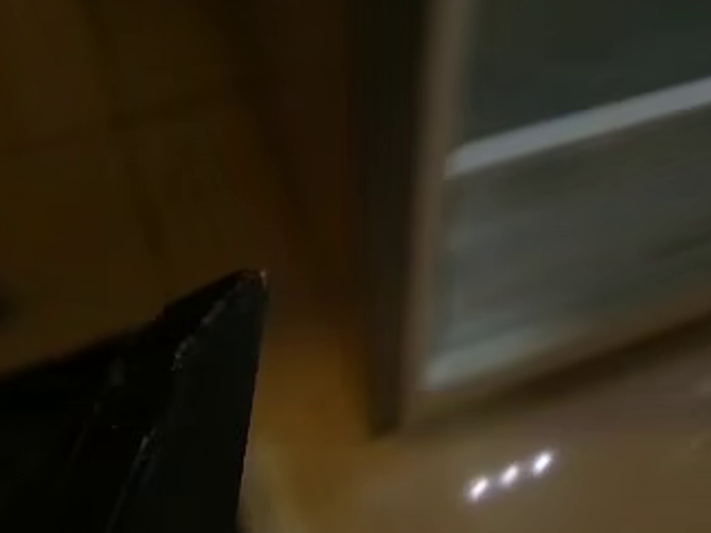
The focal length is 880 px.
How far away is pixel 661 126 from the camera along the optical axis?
0.34 meters

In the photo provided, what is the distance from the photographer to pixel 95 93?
0.85m

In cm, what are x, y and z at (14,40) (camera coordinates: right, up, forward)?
(-31.2, 21.1, 86.4)

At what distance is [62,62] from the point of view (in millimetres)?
856

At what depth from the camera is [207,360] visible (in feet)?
0.28

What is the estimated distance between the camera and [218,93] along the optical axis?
0.84 meters

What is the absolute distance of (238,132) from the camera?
0.83 metres

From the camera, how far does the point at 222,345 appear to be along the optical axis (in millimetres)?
91

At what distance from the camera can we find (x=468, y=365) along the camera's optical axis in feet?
1.98

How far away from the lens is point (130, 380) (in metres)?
0.08
